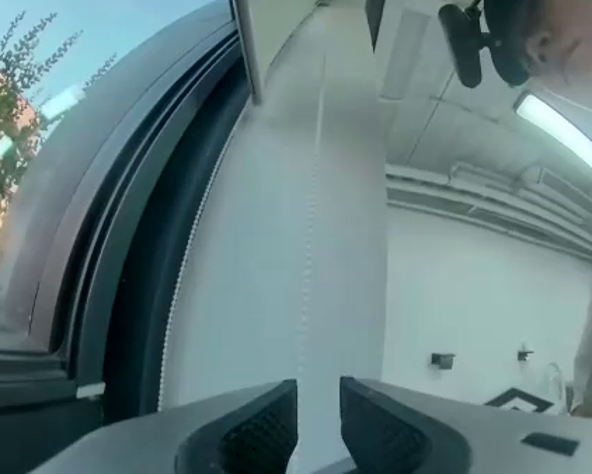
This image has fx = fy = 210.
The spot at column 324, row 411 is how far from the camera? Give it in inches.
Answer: 6.1
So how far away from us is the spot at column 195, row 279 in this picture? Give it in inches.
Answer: 8.9
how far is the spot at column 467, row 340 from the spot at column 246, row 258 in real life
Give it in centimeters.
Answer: 215.2
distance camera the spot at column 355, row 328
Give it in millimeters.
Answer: 187
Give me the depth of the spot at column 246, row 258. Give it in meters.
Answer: 0.230
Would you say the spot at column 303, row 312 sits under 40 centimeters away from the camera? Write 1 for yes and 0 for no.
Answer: 1
